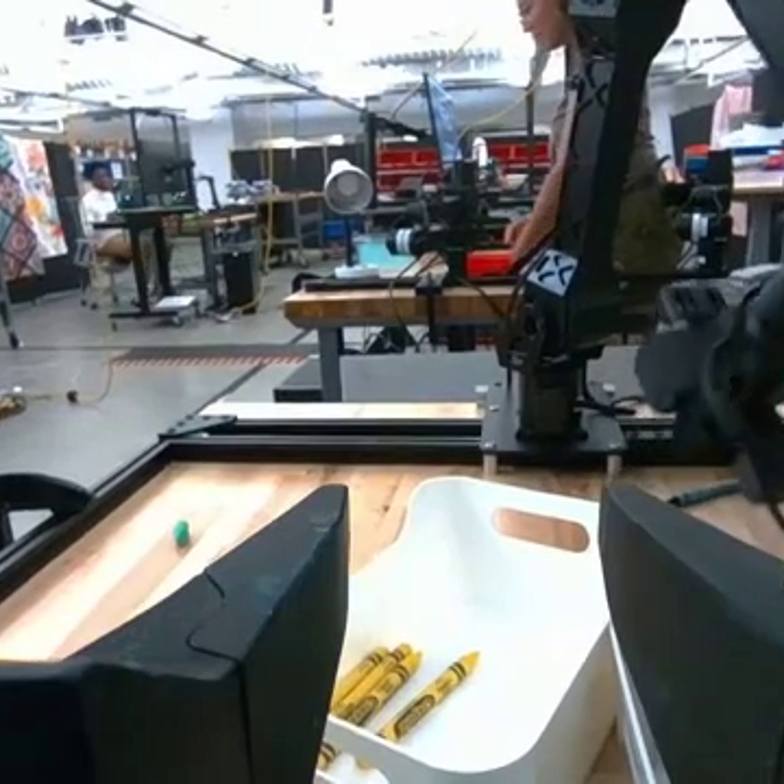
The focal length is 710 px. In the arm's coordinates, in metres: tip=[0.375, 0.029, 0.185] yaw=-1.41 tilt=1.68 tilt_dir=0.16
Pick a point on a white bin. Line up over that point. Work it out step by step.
White bin: at (467, 589)
Where the gripper would land: below the picture
Gap right in the picture ≈ 0.011 m
Gap up in the picture ≈ 0.270 m
Picture right, in the arm's axes = (cos(yaw), sin(yaw)) = (cos(-1.41), sin(-1.41)) = (0.160, -0.987)
Picture up, in the arm's axes = (-sin(yaw), cos(yaw)) = (0.987, 0.160)
Move = gap right · picture right + gap up · picture up = 0.011 · (0.160, -0.987) + 0.270 · (0.987, 0.160) = (0.268, 0.032) m
New position = tip + move = (0.375, 0.029) + (0.268, 0.032) = (0.643, 0.061) m
Length of the move = √(0.268² + 0.032²) = 0.270 m
Lined up before the move (within 0.02 m)? 0.270 ≥ 0.02, so no
